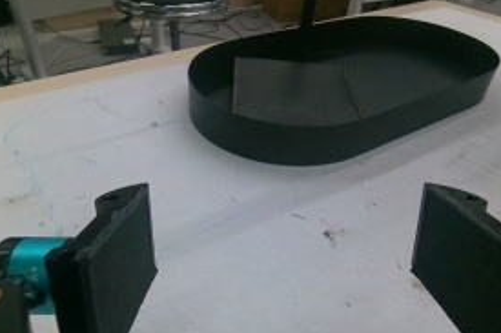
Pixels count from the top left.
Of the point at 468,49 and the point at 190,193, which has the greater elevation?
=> point at 468,49
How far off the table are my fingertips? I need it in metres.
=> 0.072
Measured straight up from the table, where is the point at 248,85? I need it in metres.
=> 0.017
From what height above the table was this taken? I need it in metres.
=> 0.152
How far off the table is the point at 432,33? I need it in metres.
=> 0.024
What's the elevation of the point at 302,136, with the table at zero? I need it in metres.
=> 0.024
